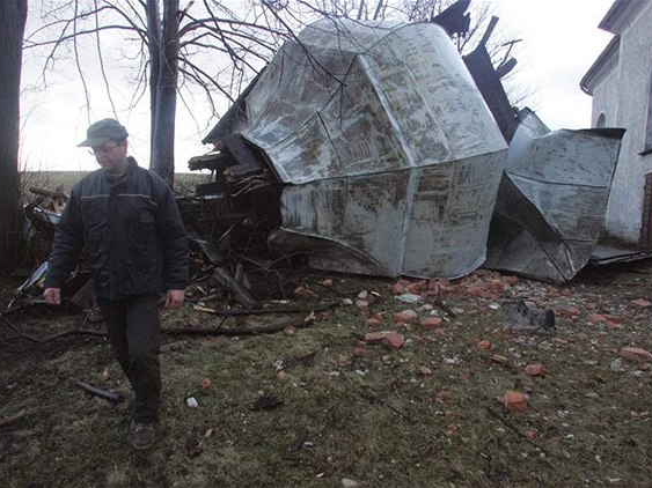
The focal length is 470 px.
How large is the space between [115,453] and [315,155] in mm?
3598

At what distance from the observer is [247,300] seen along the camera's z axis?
14.9 ft

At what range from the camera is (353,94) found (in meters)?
5.39

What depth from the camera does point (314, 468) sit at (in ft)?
7.71

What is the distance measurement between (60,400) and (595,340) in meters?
4.00

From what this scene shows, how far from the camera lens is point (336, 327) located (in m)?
4.09

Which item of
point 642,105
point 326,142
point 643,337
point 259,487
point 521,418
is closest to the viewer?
point 259,487

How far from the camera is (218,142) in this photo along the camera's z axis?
5556 mm

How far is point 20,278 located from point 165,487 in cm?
406

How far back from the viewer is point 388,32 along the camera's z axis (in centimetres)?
574

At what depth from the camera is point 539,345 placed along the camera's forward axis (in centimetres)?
378

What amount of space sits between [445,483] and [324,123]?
13.3ft

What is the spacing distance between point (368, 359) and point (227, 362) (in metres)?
1.03

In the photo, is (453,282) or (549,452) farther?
(453,282)

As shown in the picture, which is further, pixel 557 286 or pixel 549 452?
pixel 557 286

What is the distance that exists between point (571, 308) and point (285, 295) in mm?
2906

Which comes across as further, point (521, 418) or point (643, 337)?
point (643, 337)

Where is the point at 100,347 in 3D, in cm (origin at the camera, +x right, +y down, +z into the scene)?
(-174, 80, 365)

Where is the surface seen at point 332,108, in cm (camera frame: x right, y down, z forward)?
(8, -156, 541)

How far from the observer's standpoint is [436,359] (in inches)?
139

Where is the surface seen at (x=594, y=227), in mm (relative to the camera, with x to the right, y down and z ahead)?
(3604, -226, 6328)

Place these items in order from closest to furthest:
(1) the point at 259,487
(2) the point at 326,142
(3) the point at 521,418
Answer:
(1) the point at 259,487 → (3) the point at 521,418 → (2) the point at 326,142

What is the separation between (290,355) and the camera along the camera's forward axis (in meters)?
3.51
